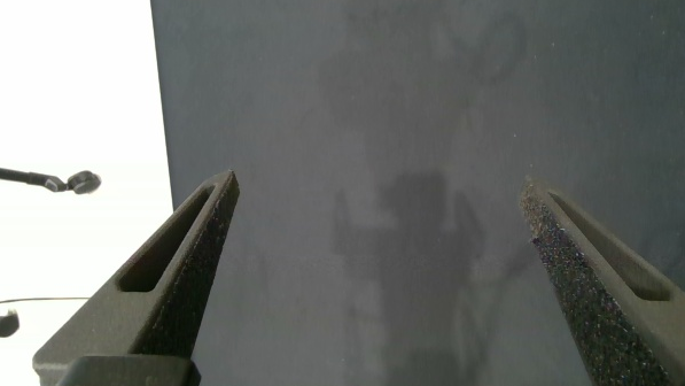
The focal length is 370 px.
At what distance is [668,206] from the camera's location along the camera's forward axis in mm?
294

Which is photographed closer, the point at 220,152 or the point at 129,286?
the point at 129,286

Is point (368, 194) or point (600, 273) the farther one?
point (368, 194)

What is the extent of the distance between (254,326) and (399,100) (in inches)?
10.24

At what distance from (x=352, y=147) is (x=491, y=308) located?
19.0 cm

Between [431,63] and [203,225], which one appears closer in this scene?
[203,225]

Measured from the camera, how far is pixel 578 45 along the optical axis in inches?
11.76

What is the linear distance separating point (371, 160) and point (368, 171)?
0.42 inches

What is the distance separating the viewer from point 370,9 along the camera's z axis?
328 millimetres

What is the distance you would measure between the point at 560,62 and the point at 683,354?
11.70 inches

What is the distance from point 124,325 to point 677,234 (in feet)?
1.261

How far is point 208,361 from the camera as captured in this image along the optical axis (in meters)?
0.385

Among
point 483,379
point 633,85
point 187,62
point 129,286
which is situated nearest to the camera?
point 129,286

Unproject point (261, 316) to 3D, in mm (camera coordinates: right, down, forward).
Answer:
(-81, 123, 370)

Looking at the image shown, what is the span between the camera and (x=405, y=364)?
345 mm

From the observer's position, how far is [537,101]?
1.009 ft

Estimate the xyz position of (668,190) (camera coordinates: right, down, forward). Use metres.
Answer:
(0.263, -0.002, 0.294)

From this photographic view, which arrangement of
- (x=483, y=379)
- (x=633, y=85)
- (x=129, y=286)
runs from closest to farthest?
(x=129, y=286) < (x=633, y=85) < (x=483, y=379)

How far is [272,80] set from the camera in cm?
34.9

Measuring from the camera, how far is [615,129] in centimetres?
29.8

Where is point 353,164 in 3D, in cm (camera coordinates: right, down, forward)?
(1.0, -2.6, 34.1)

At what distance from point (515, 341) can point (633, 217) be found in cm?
14.3

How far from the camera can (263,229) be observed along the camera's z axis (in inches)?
14.27
